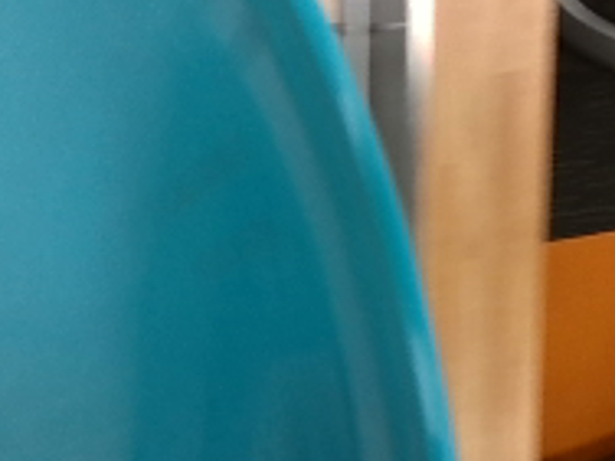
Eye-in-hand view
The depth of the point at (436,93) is 512 millimeters.
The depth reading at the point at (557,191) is 1578 millimeters.
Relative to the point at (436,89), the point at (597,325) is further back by 1144 millimeters.
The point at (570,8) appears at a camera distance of 1000 millimeters.
